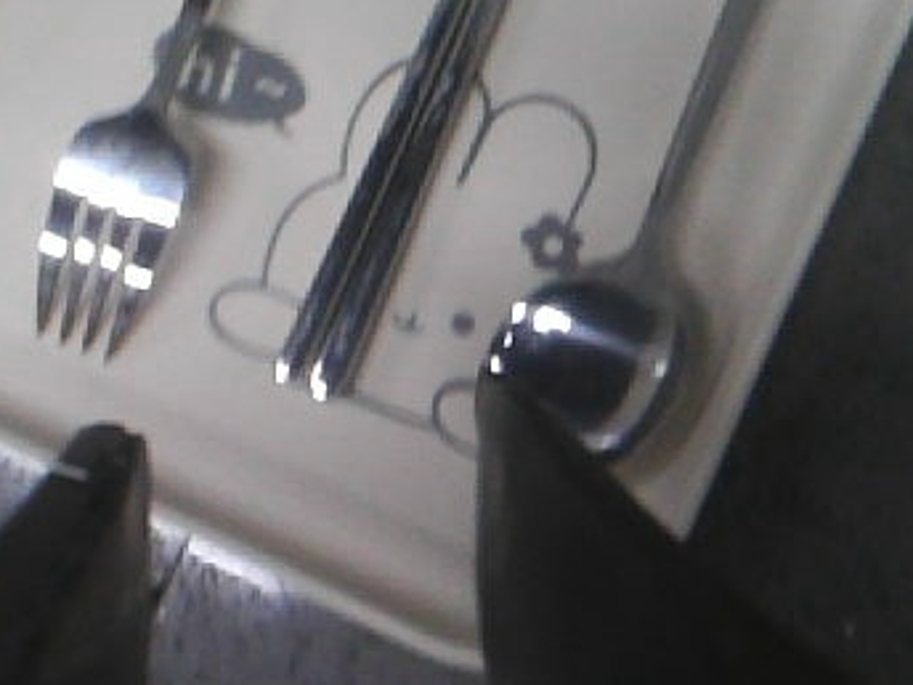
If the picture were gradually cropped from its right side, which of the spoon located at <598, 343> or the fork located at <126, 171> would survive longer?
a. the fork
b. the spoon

a

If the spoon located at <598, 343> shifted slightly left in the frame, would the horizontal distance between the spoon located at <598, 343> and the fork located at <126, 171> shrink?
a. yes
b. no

a

